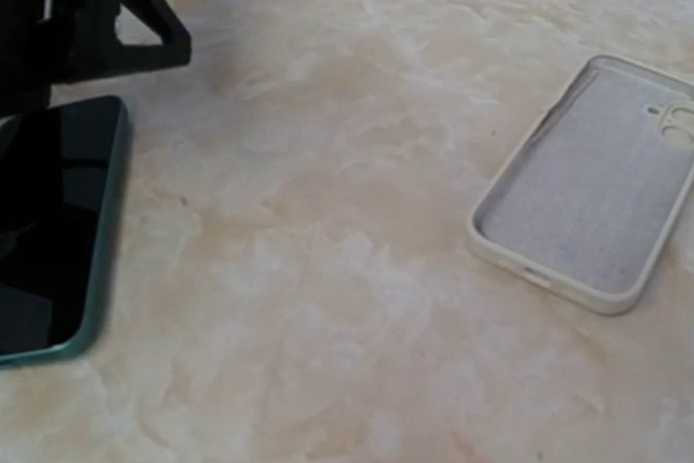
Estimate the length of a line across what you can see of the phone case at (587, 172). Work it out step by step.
True span ≈ 7.7 cm
Endpoints: (522, 142), (677, 214)
Span in pixels = √((677 − 522)² + (214 − 142)²) = 171 px
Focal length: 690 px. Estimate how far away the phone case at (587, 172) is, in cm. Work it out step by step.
Distance from the camera = focal length × true span ÷ span in pixels = 690 × 7.7 ÷ 171 = 31.1 cm
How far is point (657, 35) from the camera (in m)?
0.370
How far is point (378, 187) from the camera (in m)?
0.297
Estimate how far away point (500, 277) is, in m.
0.272
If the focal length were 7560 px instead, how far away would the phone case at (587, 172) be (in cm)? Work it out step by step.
Distance from the camera = focal length × true span ÷ span in pixels = 7560 × 7.7 ÷ 171 = 340.4 cm
